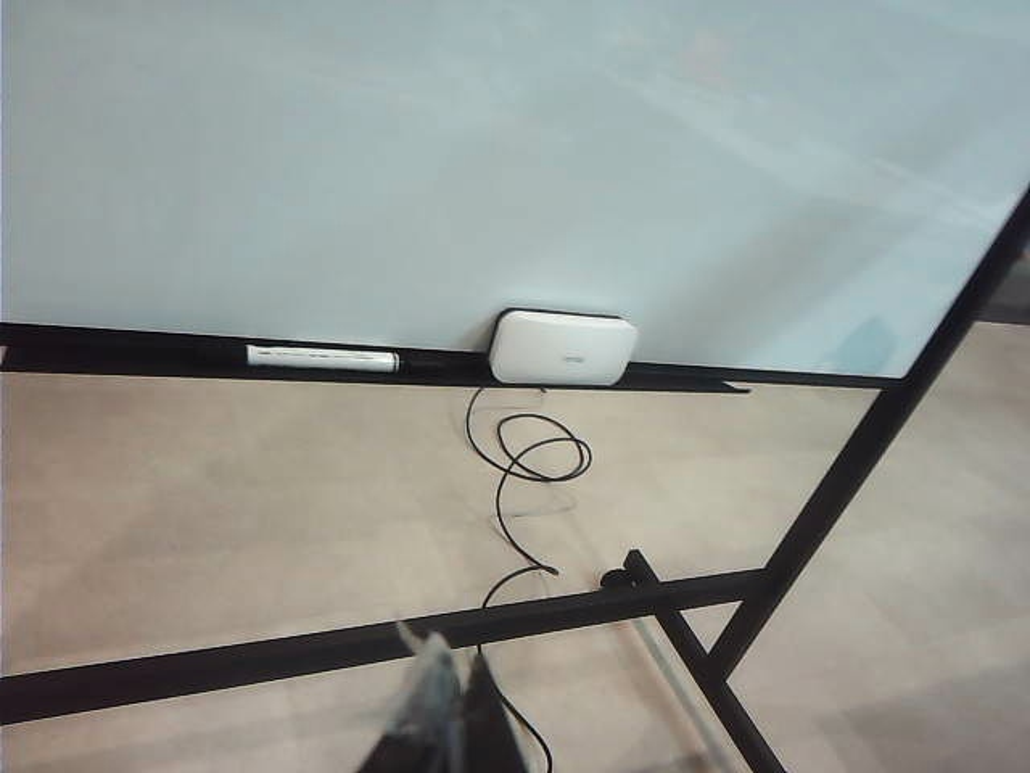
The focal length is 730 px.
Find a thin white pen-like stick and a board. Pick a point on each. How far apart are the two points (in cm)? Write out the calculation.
Thin white pen-like stick: at (324, 356), depth ~ 53.1 cm
Board: at (404, 161), depth ~ 48.3 cm
Offset in the image plane ~ 14.3 cm
Depth offset = 53.1 - 48.3 = 4.8 cm
Distance = sqrt(offset in the image plane**2 + depth offset**2) = sqrt(14.3**2 + 4.8**2) = 15.1 cm
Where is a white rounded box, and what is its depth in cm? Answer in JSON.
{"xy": [562, 348], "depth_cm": 59.5}
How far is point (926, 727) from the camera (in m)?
1.335
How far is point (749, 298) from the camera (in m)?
0.688
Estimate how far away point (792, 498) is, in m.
1.863
